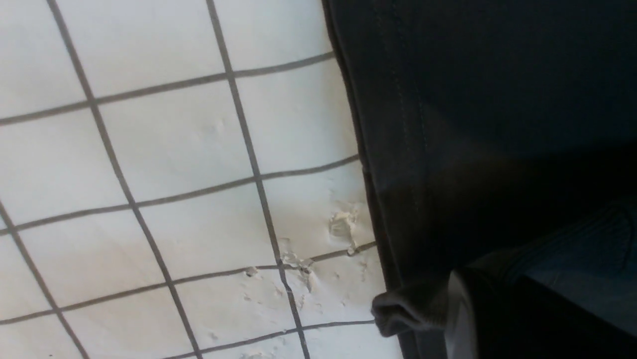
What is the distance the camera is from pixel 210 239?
179 millimetres

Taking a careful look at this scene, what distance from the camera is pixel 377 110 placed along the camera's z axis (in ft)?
0.49

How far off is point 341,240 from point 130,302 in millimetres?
93

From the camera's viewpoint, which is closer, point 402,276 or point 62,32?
point 62,32

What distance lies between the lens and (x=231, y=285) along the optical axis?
7.48 inches

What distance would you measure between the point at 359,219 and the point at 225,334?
81mm

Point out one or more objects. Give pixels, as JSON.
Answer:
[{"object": "hem", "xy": [408, 309]}]

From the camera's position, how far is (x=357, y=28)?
14.1 centimetres

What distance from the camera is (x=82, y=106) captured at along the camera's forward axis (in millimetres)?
153

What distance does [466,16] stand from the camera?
141mm

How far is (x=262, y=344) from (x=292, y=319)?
20mm

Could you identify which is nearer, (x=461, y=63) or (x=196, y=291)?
(x=461, y=63)

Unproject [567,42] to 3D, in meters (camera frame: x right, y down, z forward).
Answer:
(0.079, -0.046, 0.144)

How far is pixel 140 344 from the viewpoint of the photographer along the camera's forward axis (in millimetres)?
200

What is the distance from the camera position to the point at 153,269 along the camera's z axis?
0.602 feet

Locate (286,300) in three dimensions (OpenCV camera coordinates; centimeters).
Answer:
(-1.5, 5.0, 19.6)

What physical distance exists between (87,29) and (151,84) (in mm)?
25

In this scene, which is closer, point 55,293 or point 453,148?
point 453,148
